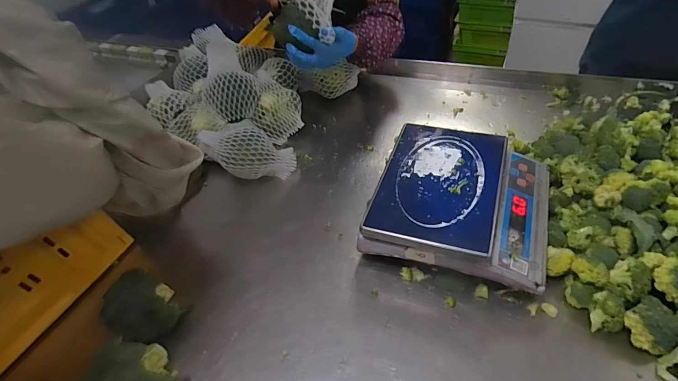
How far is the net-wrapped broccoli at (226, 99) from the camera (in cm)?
86.3
